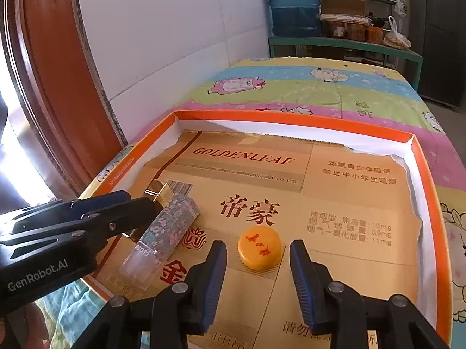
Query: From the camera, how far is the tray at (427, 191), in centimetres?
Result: Depth: 14.0cm.
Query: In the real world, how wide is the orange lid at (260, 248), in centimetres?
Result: The orange lid at (260, 248): about 3.0cm.
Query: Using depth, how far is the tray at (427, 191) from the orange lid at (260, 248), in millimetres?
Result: About 143mm apart.
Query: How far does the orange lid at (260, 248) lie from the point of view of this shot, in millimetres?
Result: The camera is 137mm from the orange lid at (260, 248).
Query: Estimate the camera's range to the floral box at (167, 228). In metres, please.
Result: Roughly 0.146m.
